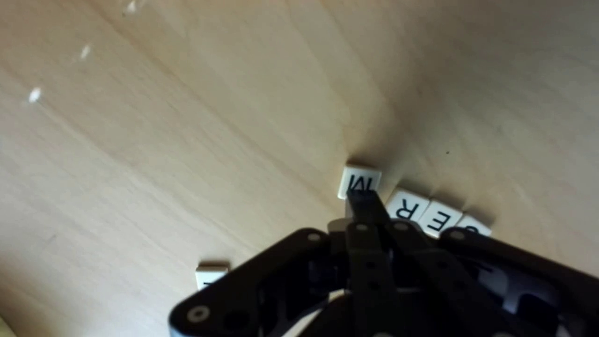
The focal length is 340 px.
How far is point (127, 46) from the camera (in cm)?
14.8
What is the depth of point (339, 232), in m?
0.133
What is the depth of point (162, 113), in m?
0.160
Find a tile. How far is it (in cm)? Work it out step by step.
Pixel: (361, 178)
Opposite edges: (341, 181), (378, 185)
Size in pixels = sqrt((378 - 341)^2 + (185 - 181)^2) = 37 px
Actual size ≈ 1.9 cm
Depth = focal length * actual size / size in pixels = 340 * 1.9 / 37 = 17.5 cm
